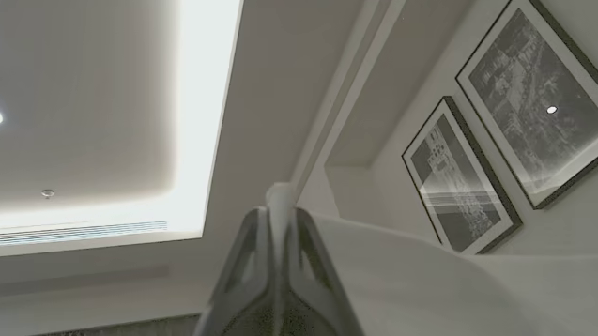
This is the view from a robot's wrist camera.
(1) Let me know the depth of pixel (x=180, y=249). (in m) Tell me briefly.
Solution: 3.3 metres or so.
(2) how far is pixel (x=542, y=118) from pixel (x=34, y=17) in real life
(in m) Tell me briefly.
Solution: approx 1.9 metres
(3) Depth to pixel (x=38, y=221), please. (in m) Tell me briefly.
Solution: About 2.9 metres.
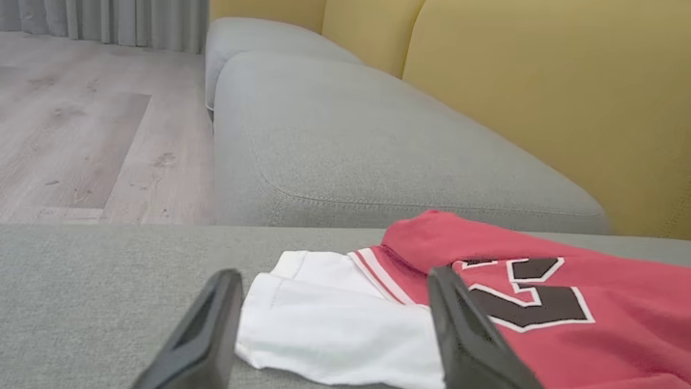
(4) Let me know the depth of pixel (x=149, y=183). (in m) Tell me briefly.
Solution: 1.3 metres or so.
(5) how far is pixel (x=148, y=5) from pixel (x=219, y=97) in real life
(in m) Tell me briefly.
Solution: approx 2.4 metres
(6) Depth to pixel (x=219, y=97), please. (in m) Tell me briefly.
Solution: About 1.3 metres.
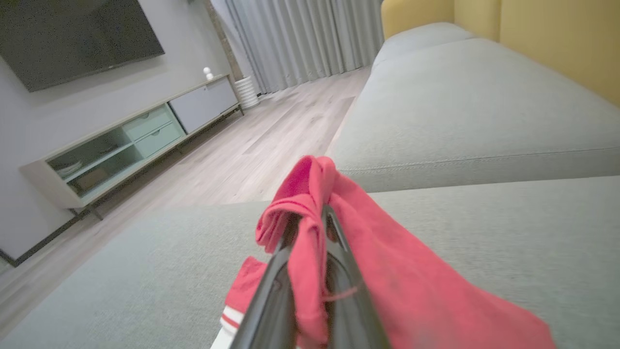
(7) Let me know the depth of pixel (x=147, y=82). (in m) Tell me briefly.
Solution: 2.2 metres or so.
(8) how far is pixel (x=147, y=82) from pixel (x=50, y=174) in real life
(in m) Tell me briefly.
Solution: approx 1.2 metres
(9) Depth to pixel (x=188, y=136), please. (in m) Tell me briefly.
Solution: About 2.2 metres.
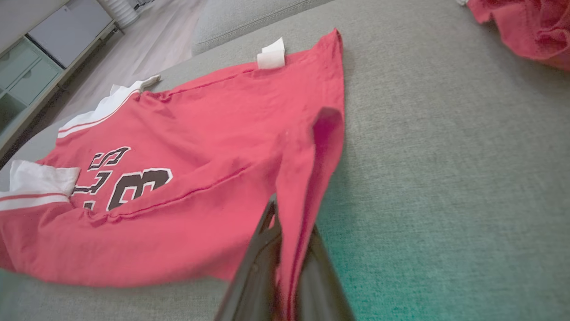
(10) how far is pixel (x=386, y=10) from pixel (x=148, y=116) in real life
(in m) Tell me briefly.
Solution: approx 0.3 metres
